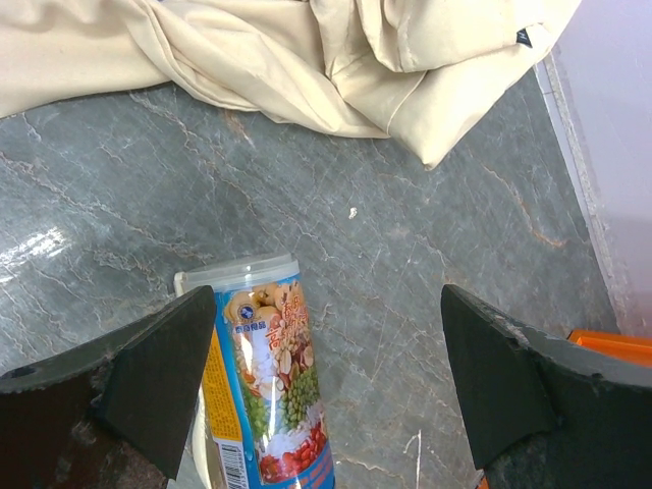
How long is a straight line from the fingertips to the beige cloth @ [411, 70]?
Answer: Something like 168 millimetres.
Based on this wrist cam shot, is the pale-lidded can left of where the TCP is now? Write 1 for yes and 0 for no.
Answer: 1
How far does the camera sit from the pale-lidded can?
Answer: Roughly 204 millimetres from the viewpoint.
